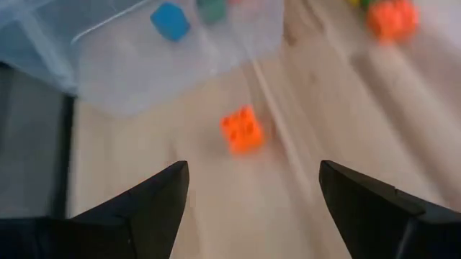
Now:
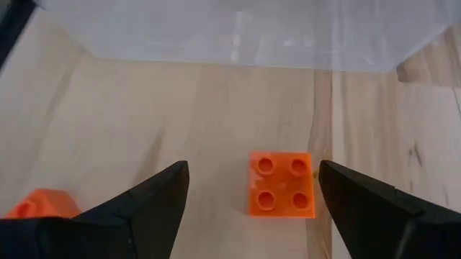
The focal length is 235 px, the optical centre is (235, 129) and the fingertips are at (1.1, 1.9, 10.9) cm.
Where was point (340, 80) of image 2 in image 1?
[256, 61]
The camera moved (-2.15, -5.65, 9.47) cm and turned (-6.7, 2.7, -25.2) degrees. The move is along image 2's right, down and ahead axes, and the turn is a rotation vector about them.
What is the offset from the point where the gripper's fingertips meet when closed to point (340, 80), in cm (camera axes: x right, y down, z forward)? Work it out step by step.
Same point in image 1: (256, 61)
Lens distortion: small
With the camera's turn undone = (256, 61) rotated by (6.7, -2.7, 25.2) degrees = (280, 45)
Disparity in x = 280 - 340 = -60 px
Pixels from centre = 280 - 235 = 45 px
Depth = (focal length * move right - pixels from centre * move ahead) / disparity = (235 * (-2.15) - 45 * 9.47) / (-60) = (-505.25 - 426.15) / (-60) = -931.4 / (-60) = 15.5 cm
Right of the camera = (x - centre x) * depth / focal length = (340 - 235) * 15.5 / 235 = 6.9 cm
Down from the camera = (y - centre y) * depth / focal length = (80 - 129) * 15.5 / 235 = -3.2 cm
Offset = (right, down, depth) - fingertips = (6.9, -3.2, 15.5) - (1.1, 1.9, 10.9) = (5.8, -5.1, 4.6) cm
Is that point where the fingertips would close? no
